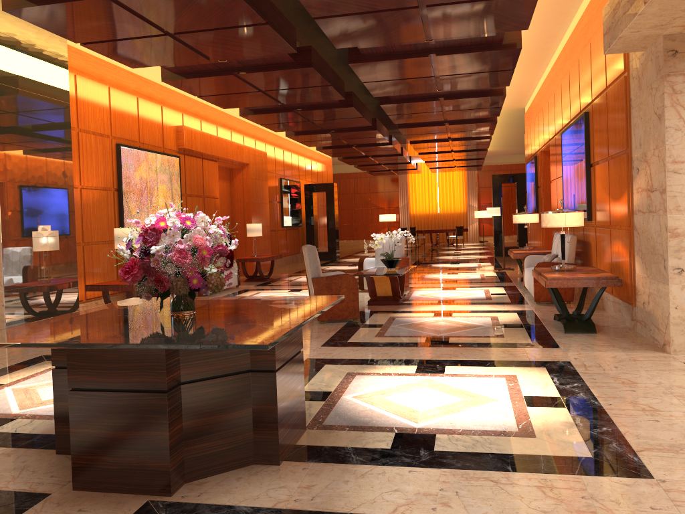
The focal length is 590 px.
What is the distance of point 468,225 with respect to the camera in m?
29.3

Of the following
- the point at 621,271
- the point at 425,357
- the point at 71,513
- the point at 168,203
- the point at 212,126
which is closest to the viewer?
the point at 71,513

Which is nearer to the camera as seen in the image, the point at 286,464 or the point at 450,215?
the point at 286,464

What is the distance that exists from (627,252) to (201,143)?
8304mm

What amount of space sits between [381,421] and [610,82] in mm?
4994

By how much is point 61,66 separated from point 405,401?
6.59 m

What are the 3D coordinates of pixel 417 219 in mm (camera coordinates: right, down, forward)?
(3762, -710, 29897)

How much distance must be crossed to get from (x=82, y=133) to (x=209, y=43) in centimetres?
292

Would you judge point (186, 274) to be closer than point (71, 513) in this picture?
No

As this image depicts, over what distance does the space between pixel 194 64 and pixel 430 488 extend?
6502 millimetres

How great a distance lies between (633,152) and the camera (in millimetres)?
6010

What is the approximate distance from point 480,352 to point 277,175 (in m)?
12.4

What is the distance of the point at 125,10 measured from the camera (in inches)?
217

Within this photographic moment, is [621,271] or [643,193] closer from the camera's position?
[643,193]

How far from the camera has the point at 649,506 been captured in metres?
2.50

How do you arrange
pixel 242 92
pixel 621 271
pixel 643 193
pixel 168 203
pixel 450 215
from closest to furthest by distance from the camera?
pixel 643 193, pixel 621 271, pixel 242 92, pixel 168 203, pixel 450 215

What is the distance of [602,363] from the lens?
4900 millimetres

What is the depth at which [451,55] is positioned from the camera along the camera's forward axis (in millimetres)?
7436

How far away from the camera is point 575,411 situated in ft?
12.2

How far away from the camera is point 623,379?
441cm

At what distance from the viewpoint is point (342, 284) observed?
23.8 ft

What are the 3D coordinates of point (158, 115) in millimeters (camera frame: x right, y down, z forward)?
(-3255, -2087, 10506)

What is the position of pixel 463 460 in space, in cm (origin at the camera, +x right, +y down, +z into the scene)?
(62, 117, 305)
